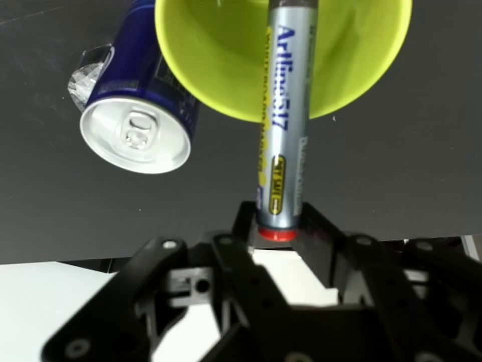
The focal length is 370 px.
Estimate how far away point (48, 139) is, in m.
0.36
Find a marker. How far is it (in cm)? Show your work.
Location: (285, 130)
Edges: (262, 118), (308, 122)
Apparent size = √((308 − 262)² + (122 − 118)²) = 46 px
True size ≈ 1.7 cm
Distance = focal length × true size / apparent size = 370 × 1.7 / 46 = 13.7 cm
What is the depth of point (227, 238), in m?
0.13
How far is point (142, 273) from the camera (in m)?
0.10
